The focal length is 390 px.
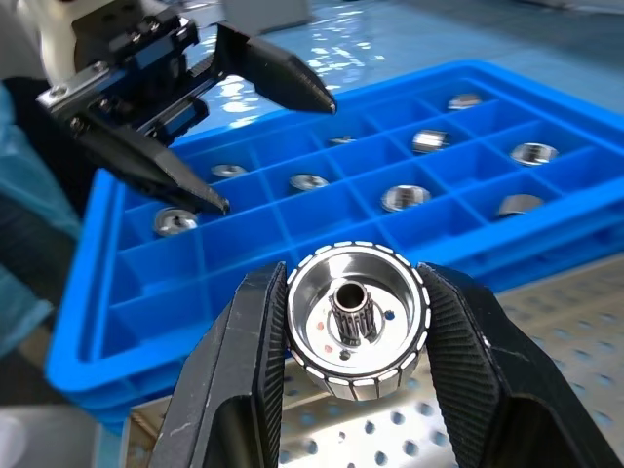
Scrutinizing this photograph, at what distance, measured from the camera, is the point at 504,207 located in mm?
231

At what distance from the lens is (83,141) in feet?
0.49

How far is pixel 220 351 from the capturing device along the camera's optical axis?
0.07m

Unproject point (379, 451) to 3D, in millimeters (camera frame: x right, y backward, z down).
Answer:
(33, -170, 98)

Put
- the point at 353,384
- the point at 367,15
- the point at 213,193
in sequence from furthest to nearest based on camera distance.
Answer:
the point at 367,15, the point at 213,193, the point at 353,384

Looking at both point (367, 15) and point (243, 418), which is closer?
point (243, 418)

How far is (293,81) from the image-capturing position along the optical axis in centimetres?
17.5

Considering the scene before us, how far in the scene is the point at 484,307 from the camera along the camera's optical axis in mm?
75

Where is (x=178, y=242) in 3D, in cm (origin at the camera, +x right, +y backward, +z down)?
(-8.7, -26.2, 0.6)

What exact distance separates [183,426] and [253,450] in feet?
0.05

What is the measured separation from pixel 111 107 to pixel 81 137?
0.02m

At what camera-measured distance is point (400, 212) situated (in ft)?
0.79

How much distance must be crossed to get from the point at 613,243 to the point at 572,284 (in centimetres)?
4.5

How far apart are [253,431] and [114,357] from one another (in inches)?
5.18

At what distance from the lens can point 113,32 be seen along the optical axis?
0.504 feet

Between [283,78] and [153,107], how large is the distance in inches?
2.46

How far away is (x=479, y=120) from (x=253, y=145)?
0.20 meters

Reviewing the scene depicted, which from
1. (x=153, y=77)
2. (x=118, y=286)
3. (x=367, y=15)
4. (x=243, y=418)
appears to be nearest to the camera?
(x=243, y=418)

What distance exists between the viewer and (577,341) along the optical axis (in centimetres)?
19.3

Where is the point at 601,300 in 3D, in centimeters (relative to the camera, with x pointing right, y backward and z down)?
(16.1, -20.5, 3.6)

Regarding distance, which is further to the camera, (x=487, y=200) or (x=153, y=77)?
(x=487, y=200)

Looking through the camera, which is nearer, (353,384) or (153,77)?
(353,384)

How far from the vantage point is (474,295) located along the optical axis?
0.258 ft
